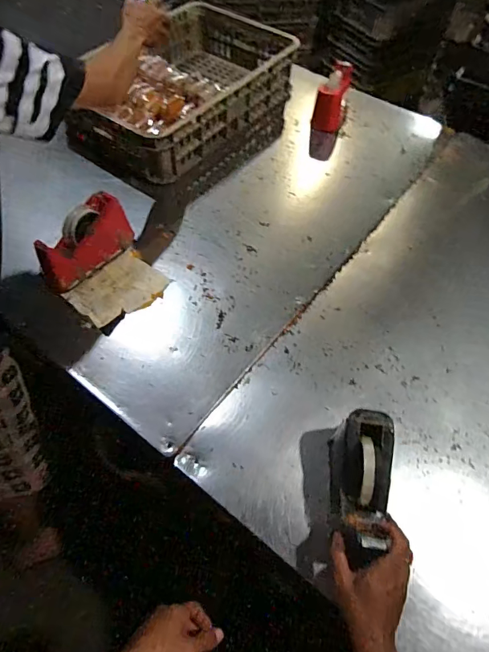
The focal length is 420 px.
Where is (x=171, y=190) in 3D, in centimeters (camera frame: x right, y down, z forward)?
(-17.8, -33.4, 103.3)

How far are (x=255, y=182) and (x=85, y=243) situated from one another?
0.454 metres

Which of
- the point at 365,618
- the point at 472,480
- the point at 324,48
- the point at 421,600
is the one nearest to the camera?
the point at 365,618

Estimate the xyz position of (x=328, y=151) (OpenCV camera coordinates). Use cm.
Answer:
(22.6, -46.8, 113.2)

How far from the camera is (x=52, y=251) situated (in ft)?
2.623

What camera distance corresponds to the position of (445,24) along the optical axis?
217.4cm

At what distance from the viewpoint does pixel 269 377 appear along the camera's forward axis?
2.579 feet

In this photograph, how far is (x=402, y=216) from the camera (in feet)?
3.332

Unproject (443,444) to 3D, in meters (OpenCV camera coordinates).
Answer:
(0.337, 0.202, 0.714)

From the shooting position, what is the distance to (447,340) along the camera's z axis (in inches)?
32.15

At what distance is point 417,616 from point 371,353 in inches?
16.46

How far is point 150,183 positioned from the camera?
3.389 ft

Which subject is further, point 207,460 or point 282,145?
point 282,145

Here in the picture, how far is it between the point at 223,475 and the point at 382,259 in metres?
0.583

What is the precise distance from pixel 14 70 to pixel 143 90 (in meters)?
0.499

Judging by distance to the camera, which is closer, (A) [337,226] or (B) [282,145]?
(A) [337,226]

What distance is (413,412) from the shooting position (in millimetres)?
744

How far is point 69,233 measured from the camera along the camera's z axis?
821 mm

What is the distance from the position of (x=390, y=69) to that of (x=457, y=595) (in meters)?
2.540

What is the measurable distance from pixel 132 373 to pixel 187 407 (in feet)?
0.407

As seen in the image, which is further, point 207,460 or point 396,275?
point 396,275

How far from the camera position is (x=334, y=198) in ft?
3.410

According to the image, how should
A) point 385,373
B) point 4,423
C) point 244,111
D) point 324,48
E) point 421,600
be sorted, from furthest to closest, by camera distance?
1. point 324,48
2. point 244,111
3. point 4,423
4. point 385,373
5. point 421,600
